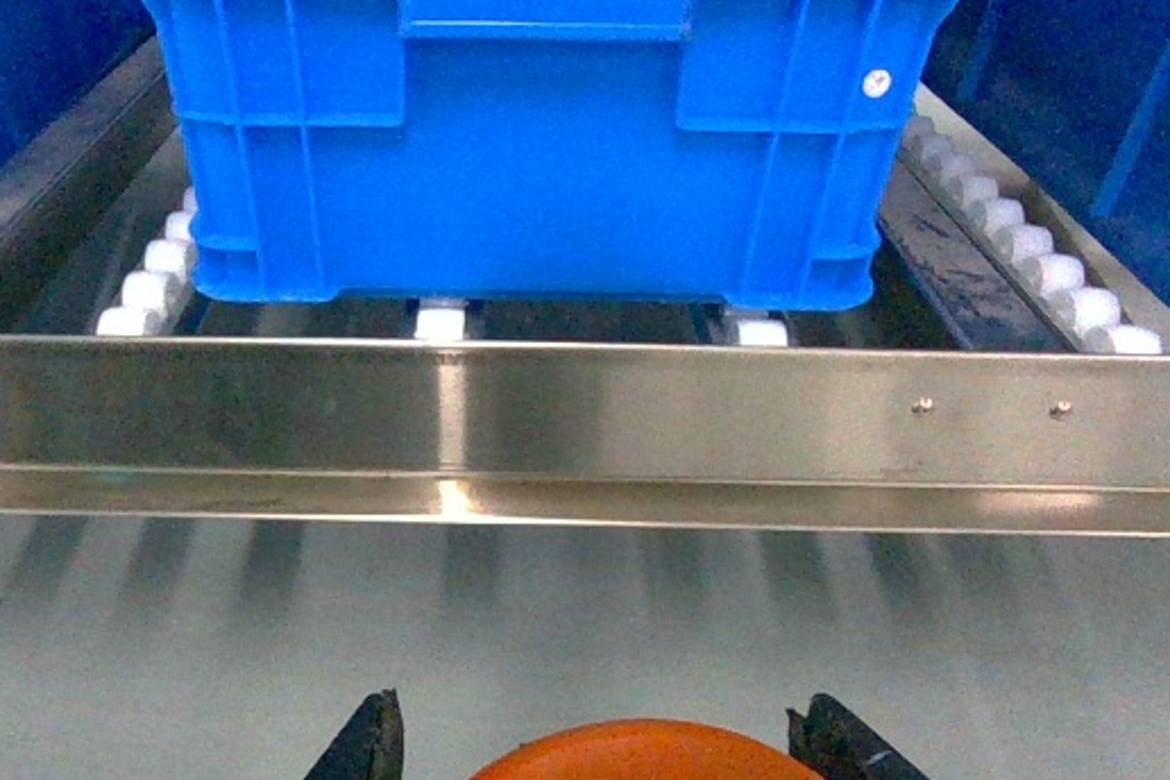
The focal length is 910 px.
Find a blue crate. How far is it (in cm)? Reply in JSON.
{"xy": [463, 114], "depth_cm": 34.6}
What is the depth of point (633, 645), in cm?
72.6
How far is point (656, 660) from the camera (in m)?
0.716
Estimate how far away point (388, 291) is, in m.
0.412
